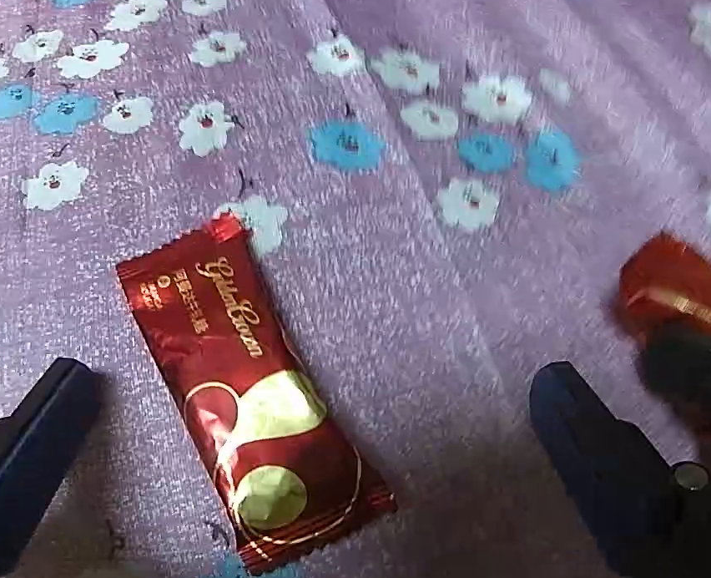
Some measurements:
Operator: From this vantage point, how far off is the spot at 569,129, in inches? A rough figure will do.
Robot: 7
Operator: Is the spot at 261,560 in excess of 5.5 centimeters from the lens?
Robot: Yep
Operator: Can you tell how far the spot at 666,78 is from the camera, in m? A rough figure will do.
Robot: 0.20
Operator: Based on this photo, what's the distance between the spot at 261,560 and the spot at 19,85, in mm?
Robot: 171
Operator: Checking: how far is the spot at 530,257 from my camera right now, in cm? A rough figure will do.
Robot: 15
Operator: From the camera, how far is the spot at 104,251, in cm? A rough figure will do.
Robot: 13
